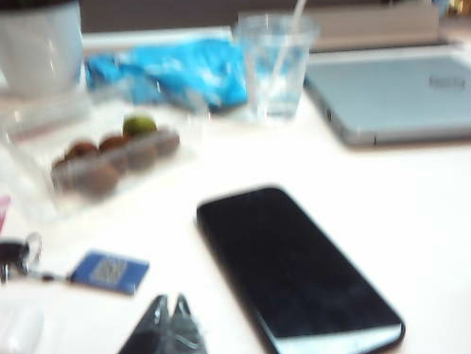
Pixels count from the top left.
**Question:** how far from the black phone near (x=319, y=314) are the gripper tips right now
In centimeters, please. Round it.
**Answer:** 19 cm

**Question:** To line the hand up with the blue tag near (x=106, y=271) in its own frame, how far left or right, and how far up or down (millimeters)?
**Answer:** Left by 67 mm and down by 148 mm

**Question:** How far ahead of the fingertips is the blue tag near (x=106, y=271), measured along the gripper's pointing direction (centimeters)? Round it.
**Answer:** 15 cm

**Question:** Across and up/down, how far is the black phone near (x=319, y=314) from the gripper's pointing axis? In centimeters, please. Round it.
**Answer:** Right by 7 cm and down by 14 cm

